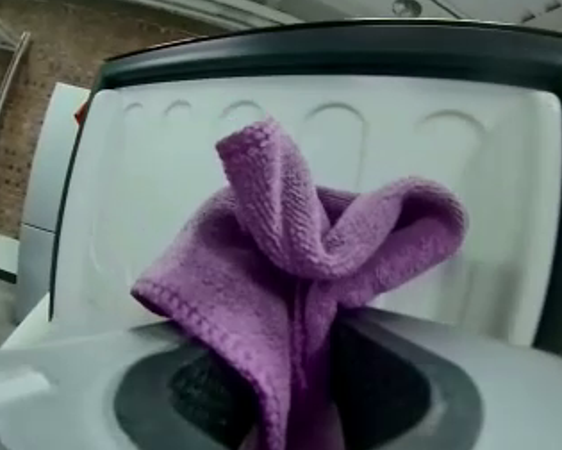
* **lens-to-spot at pixel (500, 86) distance:** 87 mm
* **the spot at pixel (152, 129)-the cloth at (304, 241) closer to camera:** The cloth at (304, 241)
